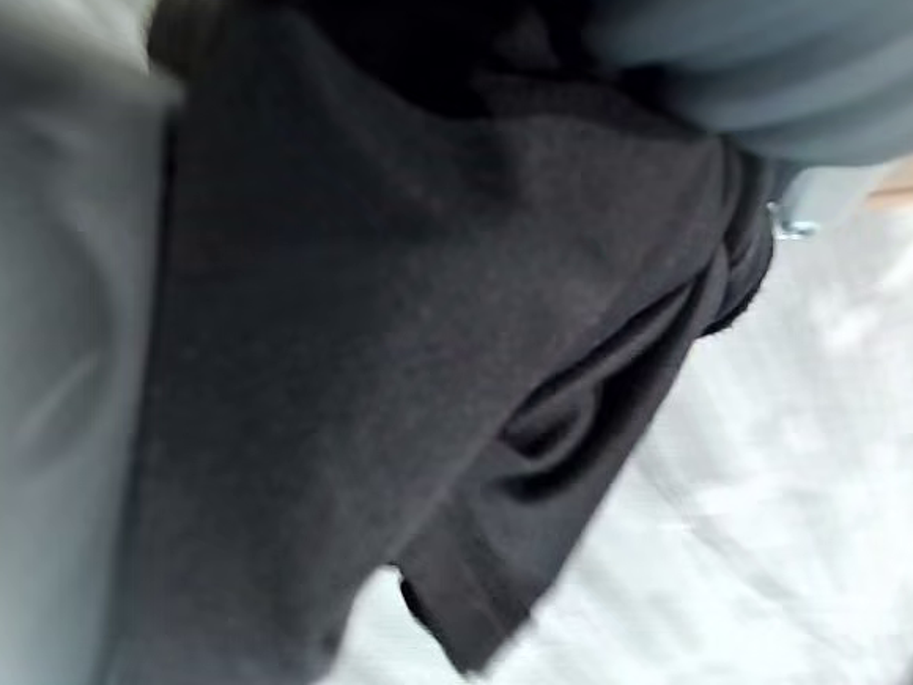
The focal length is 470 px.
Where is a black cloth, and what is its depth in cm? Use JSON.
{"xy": [433, 314], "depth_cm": 5.7}
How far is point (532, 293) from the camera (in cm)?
6.1
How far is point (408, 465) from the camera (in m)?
0.06
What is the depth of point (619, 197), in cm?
6.6
